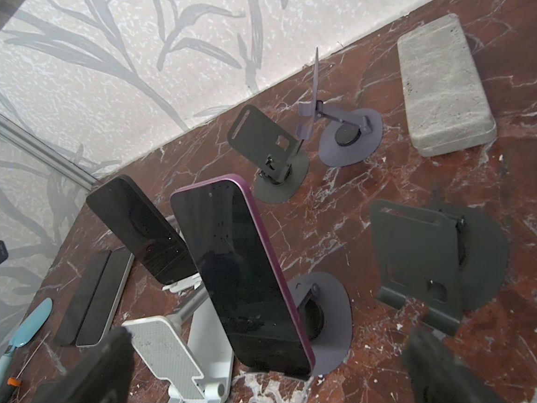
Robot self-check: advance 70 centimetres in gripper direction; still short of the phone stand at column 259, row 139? no
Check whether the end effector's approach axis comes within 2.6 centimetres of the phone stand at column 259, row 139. no
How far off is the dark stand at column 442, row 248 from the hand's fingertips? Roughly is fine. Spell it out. fifteen centimetres
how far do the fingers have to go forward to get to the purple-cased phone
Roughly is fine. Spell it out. eleven centimetres
